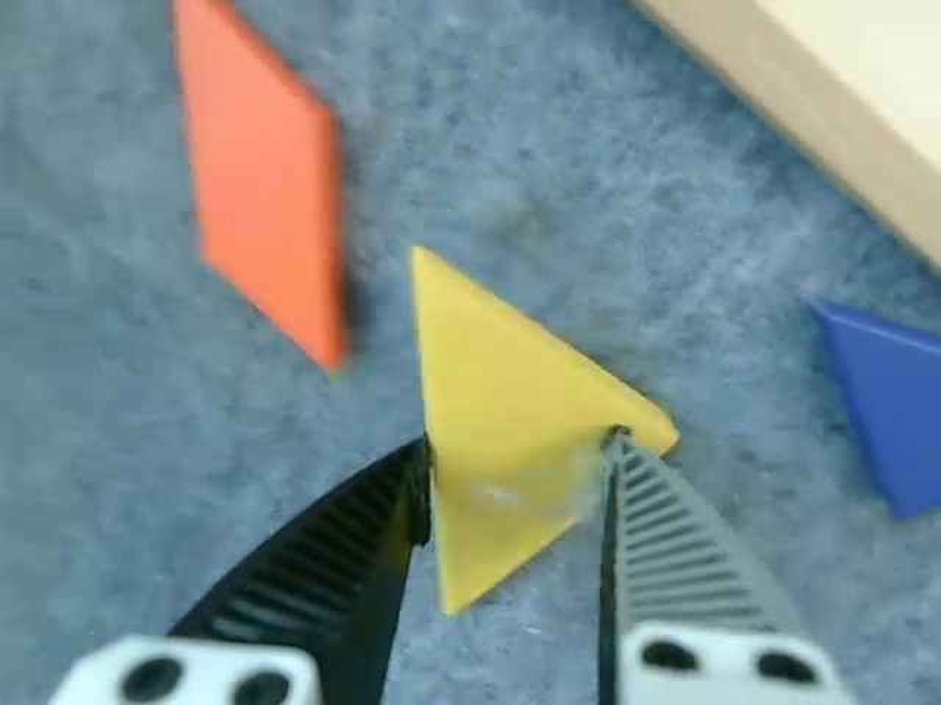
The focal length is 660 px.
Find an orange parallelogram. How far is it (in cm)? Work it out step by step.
Pixel: (265, 221)
Endpoints: (194, 192), (340, 174)
Apparent span = √((340 - 194)² + (192 - 174)²) = 147 px
Real span ≈ 2.8 cm
Distance = focal length · real span / apparent span = 660 · 2.8 / 147 = 12.6 cm
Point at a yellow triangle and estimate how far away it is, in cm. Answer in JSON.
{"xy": [509, 413], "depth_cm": 12.7}
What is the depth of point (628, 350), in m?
0.132
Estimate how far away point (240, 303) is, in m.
0.141
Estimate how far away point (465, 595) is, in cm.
14.8
